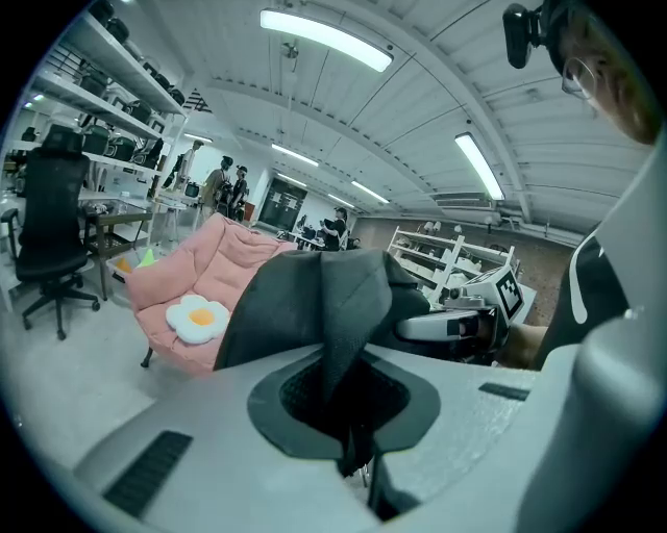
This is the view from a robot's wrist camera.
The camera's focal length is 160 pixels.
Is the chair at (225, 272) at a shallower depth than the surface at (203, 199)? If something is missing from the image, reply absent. yep
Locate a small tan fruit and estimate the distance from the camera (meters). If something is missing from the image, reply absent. absent
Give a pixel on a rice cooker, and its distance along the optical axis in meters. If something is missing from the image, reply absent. absent
